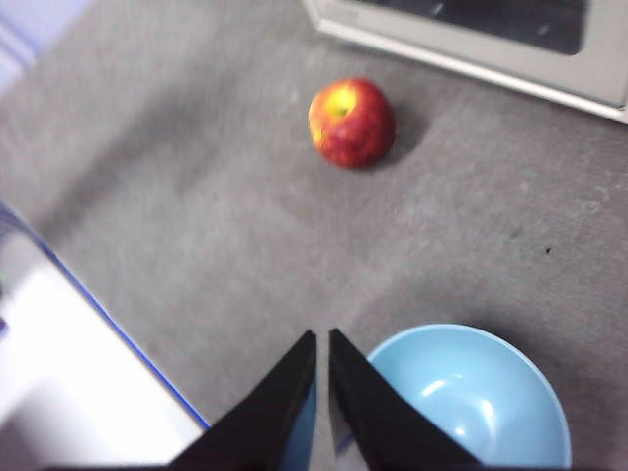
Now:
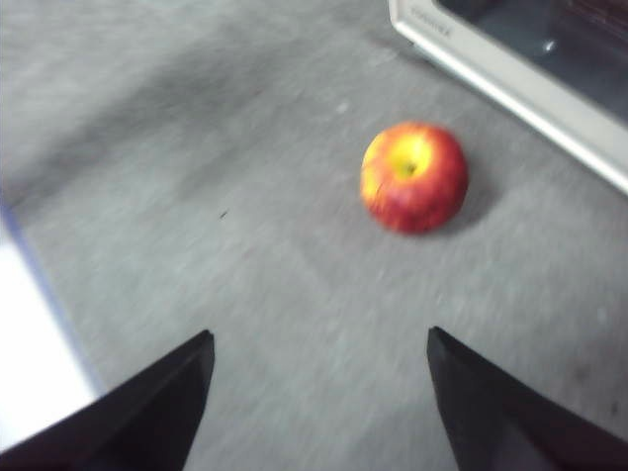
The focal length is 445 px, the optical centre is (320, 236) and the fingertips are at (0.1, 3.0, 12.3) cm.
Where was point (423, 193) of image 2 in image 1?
[356, 124]
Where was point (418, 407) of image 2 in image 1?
[393, 292]
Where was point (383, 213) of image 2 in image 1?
[331, 151]
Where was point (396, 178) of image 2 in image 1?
[333, 120]
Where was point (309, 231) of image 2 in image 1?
[285, 190]
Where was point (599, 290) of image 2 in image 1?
[519, 169]
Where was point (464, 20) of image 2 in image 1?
[372, 4]
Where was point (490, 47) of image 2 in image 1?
[396, 19]
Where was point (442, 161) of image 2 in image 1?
[364, 98]
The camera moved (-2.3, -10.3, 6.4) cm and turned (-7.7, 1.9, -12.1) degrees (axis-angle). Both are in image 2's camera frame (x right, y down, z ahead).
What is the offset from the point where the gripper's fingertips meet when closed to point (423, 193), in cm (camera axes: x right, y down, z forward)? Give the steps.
Match in image 1: (356, 124)
Lens distortion: small
With the camera's turn undone = (356, 124) rotated by (7.7, -1.9, 12.1) degrees = (373, 68)
Disparity in y = 68 − 193 = -125 px
Pixels from centre = 68 − 236 = -168 px
Depth = (focal length × move down − pixels from centre × move ahead) ÷ disparity = (445 × (-10.3) − (-168) × 6.4) ÷ (-125) = (-4583.5 − (-1075.2)) ÷ (-125) = -3508.3 ÷ (-125) = 28.1 cm
Right of the camera = (x − centre x) × depth ÷ focal length = (423 − 320) × 28.1 ÷ 445 = 6.5 cm
Down from the camera = (y − centre y) × depth ÷ focal length = (193 − 236) × 28.1 ÷ 445 = -2.7 cm
Offset = (right, down, depth) − fingertips = (6.5, -2.7, 28.1) − (0.1, 3.0, 12.3) = (6.4, -5.7, 15.8) cm
Between the fingers? no
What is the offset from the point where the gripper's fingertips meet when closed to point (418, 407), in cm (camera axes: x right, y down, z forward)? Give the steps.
Match in image 1: (393, 292)
Lens distortion: small
With the camera's turn undone = (393, 292) rotated by (7.7, -1.9, 12.1) degrees = (370, 245)
Disparity in y = 245 − 407 = -162 px
Pixels from centre = 245 − 236 = 9 px
Depth = (focal length × move down − pixels from centre × move ahead) ÷ disparity = (445 × (-10.3) − 9 × 6.4) ÷ (-162) = (-4583.5 − 57.6) ÷ (-162) = -4641.1 ÷ (-162) = 28.6 cm
Right of the camera = (x − centre x) × depth ÷ focal length = (418 − 320) × 28.6 ÷ 445 = 6.3 cm
Down from the camera = (y − centre y) × depth ÷ focal length = (407 − 236) × 28.6 ÷ 445 = 11.0 cm
Offset = (right, down, depth) − fingertips = (6.3, 11.0, 28.6) − (0.1, 3.0, 12.3) = (6.2, 8.0, 16.3) cm
Between the fingers? no
